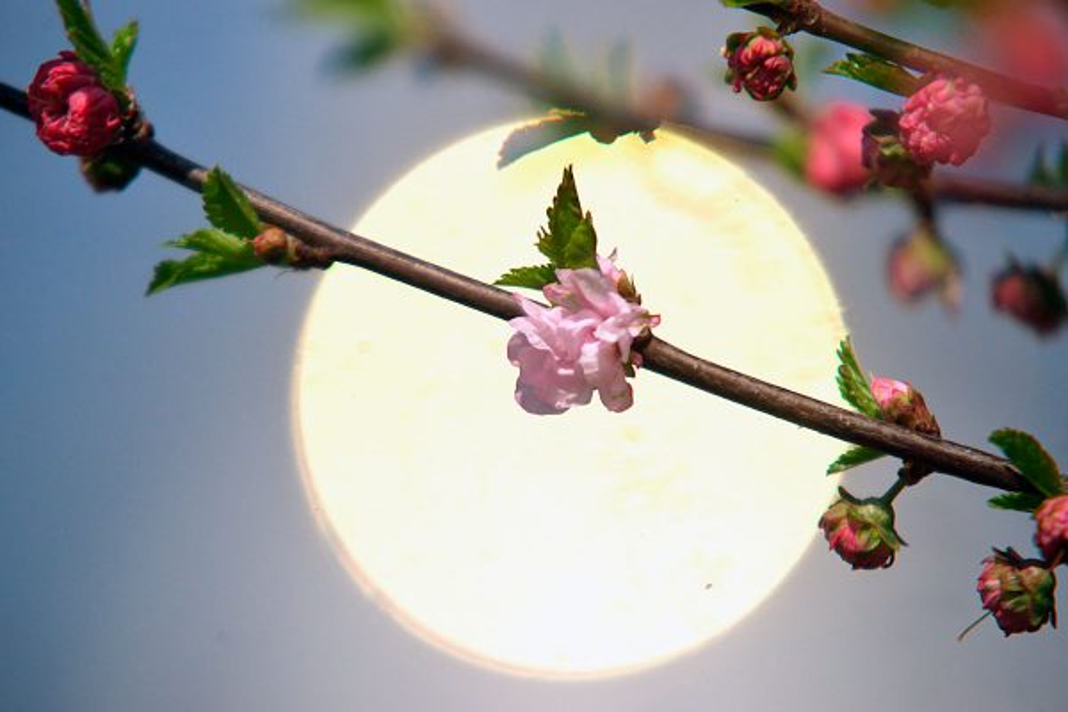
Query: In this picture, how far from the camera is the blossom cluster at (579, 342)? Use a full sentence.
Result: From the lens, the blossom cluster at (579, 342) is about 8.7 inches away.
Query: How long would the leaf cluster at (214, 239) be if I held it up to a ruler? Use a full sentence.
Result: Taking its longest dimension, the leaf cluster at (214, 239) measures about 0.8 inches.
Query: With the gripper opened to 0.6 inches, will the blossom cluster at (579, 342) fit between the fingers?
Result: no
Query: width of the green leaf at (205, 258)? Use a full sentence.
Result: A gripper closing on the green leaf at (205, 258) needs an opening of about 0.3 inches.
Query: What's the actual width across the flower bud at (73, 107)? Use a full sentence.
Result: The flower bud at (73, 107) has a width of 0.7 inches.
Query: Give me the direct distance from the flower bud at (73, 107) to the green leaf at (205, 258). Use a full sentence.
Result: The distance from the flower bud at (73, 107) to the green leaf at (205, 258) is 1.4 inches.
